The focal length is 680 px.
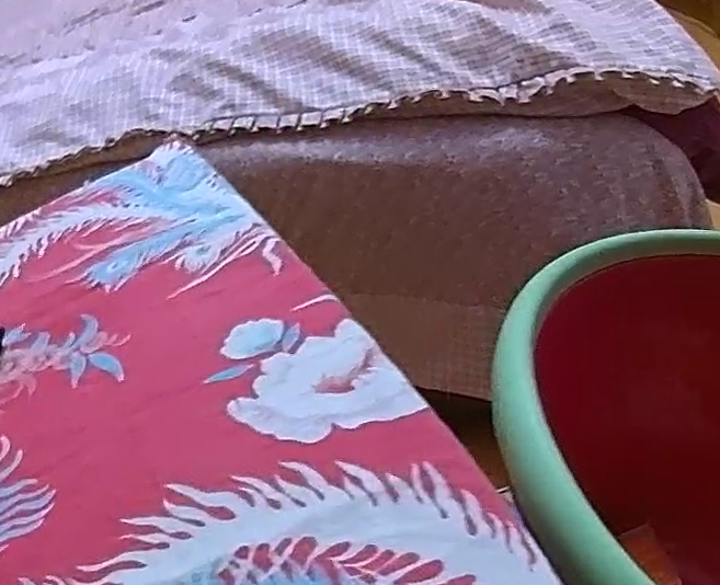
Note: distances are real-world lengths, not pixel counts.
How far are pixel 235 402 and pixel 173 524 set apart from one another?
0.177 feet

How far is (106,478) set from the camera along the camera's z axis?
22.1 centimetres

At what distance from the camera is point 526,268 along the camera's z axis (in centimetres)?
64.5

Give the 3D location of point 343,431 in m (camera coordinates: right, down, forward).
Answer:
(-0.005, 0.046, 0.223)

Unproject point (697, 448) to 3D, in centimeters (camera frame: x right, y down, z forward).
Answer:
(21.2, 7.7, 37.3)

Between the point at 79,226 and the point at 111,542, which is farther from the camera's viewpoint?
the point at 79,226

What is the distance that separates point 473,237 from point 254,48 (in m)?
0.312

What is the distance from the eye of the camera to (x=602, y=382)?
1.107ft

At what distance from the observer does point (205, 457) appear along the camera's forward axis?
22.2cm

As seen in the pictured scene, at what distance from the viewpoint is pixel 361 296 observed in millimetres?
727

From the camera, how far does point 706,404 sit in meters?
0.357

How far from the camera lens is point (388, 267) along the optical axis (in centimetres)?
69.6

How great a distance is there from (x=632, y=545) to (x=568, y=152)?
34.1 cm

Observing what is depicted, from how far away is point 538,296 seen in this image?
27.8 centimetres

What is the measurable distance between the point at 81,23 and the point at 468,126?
3.206 ft

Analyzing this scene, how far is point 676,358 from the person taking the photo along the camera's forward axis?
345 mm

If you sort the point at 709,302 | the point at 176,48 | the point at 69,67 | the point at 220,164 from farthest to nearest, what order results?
1. the point at 69,67
2. the point at 176,48
3. the point at 220,164
4. the point at 709,302

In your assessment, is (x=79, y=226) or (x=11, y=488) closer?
(x=11, y=488)

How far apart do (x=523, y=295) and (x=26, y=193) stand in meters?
0.706

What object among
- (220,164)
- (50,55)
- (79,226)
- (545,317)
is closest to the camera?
(545,317)

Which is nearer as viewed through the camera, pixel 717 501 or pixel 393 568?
pixel 393 568

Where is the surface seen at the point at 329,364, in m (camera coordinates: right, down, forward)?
(-0.011, 0.026, 0.249)

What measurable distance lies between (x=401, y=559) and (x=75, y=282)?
0.760ft
